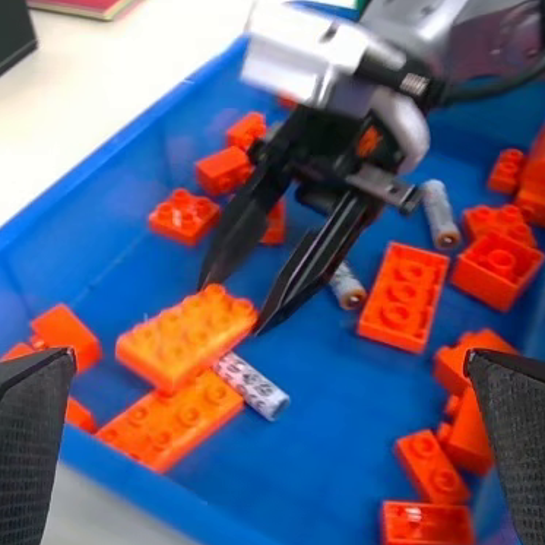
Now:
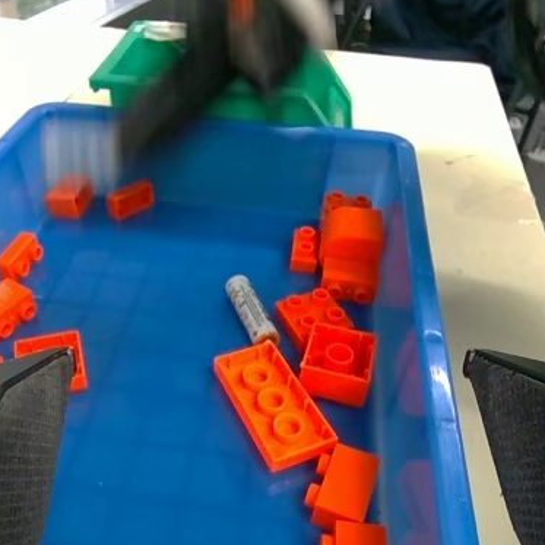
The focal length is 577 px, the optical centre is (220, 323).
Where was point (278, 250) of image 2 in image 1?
[479, 166]
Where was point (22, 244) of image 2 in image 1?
[250, 122]
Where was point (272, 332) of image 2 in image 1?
[453, 232]
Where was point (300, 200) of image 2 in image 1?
[517, 126]
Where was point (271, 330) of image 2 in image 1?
[452, 231]
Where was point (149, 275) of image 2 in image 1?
hidden
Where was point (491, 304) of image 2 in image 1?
out of view
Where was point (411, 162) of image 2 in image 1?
out of view
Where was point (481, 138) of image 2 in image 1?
out of view
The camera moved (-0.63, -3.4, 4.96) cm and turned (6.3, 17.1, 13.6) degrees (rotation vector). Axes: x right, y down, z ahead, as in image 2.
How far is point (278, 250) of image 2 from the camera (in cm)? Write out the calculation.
Same point in image 1: (479, 166)
Lens distortion: small
Corrected for the turn = (479, 166) rotated by (-6.3, -17.1, -13.6) degrees = (257, 210)
Parallax in y = 210 - 250 = -40 px
Pixels from centre = 210 - 323 = -113 px
Depth = (focal length × move down - pixels from centre × move ahead) / parallax = (577 × (-3.4) - (-113) × 4.96) / (-40) = (-1961.8 - (-560.48)) / (-40) = -1401.32 / (-40) = 35.0 cm
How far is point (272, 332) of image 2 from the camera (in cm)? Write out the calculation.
Same point in image 1: (453, 232)
Lens distortion: small
Corrected for the turn = (453, 232) rotated by (-6.3, -17.1, -13.6) degrees = (251, 271)
Parallax in y = 271 - 332 = -61 px
Pixels from centre = 271 - 323 = -52 px
Depth = (focal length × move down - pixels from centre × move ahead) / parallax = (577 × (-3.4) - (-52) × 4.96) / (-61) = (-1961.8 - (-257.92)) / (-61) = -1703.88 / (-61) = 27.9 cm
